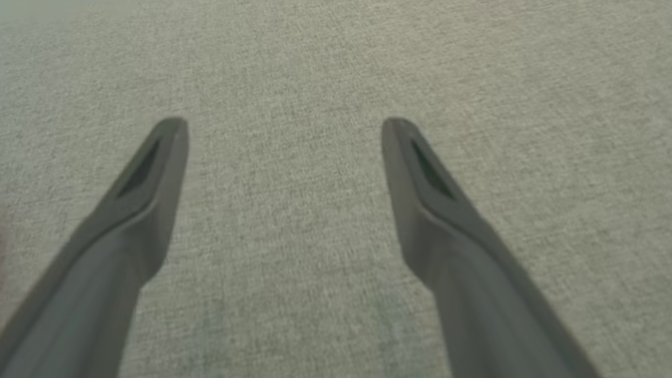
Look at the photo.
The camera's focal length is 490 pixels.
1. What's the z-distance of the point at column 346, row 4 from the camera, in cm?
The point at column 346, row 4 sits about 24.8 cm away.
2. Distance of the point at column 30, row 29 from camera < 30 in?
yes
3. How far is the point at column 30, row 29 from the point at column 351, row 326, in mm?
Just about 276 mm.
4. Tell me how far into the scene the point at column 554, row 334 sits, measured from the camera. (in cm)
About 6.8 cm.
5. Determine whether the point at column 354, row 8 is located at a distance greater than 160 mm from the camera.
yes
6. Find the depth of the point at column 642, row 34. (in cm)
20.7 cm.
